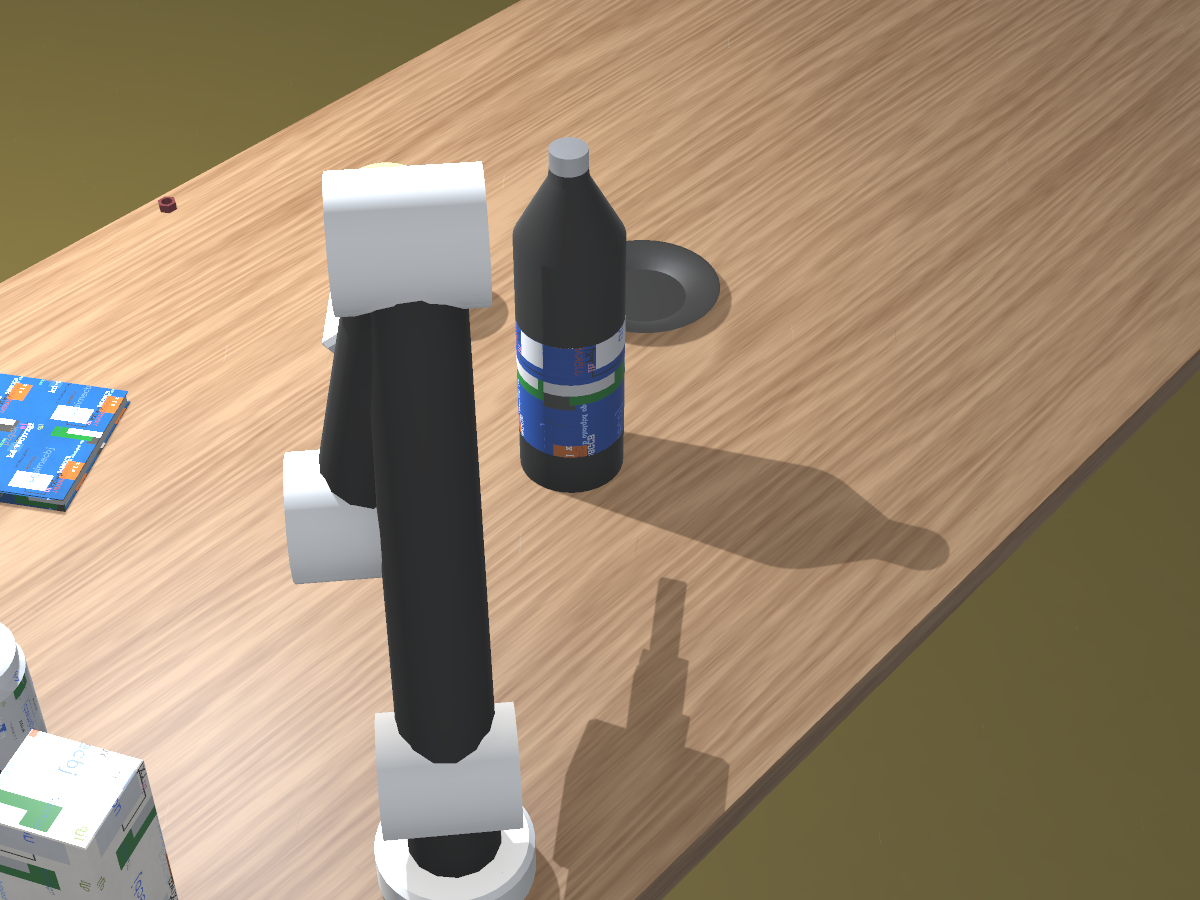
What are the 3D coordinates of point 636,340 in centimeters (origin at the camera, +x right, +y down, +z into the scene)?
(3.3, -10.0, 174.5)

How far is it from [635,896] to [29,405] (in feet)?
2.352

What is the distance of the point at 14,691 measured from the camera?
132.1 centimetres

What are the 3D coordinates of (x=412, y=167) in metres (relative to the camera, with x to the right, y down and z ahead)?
(-0.106, -0.160, 1.084)

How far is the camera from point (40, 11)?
12.348 ft

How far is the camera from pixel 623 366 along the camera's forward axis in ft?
5.075

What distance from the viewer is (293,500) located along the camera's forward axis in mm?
1157

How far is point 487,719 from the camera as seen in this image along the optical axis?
121.0cm

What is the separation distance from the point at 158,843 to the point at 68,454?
51.6 cm

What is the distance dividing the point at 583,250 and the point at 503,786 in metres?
0.433

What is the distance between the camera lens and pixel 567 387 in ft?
4.978

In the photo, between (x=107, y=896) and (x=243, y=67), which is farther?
(x=243, y=67)

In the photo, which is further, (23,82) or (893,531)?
(23,82)

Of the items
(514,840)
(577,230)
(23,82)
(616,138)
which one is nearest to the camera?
(514,840)

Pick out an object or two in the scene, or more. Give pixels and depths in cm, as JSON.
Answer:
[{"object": "bottle", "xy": [570, 327], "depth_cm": 147.6}]

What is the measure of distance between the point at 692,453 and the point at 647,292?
22.3cm

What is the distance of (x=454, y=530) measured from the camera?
1141 millimetres

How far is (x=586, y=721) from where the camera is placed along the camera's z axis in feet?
4.635
